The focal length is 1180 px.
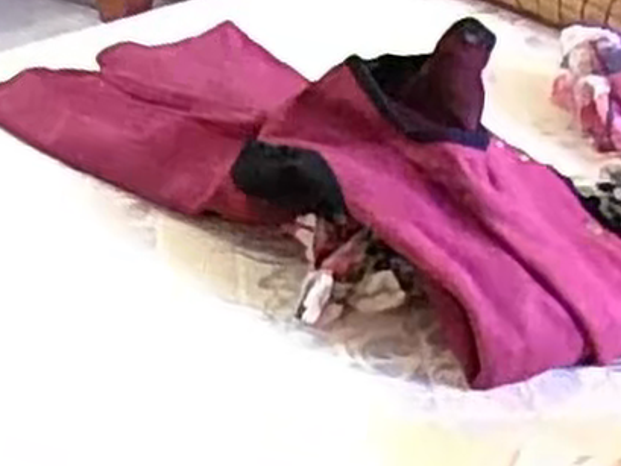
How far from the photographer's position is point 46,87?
0.965 m

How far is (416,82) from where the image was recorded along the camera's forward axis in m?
0.765

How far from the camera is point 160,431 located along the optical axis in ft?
2.587

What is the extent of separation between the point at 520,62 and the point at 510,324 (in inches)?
25.18

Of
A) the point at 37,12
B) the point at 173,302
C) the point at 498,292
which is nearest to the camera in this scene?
the point at 498,292

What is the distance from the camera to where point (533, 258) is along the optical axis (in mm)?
691

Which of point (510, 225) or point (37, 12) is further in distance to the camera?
point (37, 12)

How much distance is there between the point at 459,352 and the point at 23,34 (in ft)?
6.914

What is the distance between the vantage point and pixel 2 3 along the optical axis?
266.9 centimetres

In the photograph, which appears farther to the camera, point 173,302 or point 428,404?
point 173,302

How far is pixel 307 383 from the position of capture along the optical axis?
74.0 cm

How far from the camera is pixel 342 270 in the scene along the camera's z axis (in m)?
0.757

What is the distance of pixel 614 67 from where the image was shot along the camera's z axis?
100.3 cm

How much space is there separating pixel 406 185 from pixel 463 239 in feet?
0.152

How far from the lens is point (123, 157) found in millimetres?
883

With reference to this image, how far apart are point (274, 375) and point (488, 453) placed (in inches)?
5.65

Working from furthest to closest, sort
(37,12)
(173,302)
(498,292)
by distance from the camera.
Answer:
1. (37,12)
2. (173,302)
3. (498,292)

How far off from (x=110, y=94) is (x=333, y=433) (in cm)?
36.4

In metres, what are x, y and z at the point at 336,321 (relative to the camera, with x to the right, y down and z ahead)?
(0.016, 0.055, 0.743)

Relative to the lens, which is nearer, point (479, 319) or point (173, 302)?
point (479, 319)

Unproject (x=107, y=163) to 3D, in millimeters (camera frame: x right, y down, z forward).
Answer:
(-153, -53, 896)

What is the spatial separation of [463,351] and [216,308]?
17.1 cm

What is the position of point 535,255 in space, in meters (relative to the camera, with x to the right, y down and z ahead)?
(0.132, 0.013, 0.693)
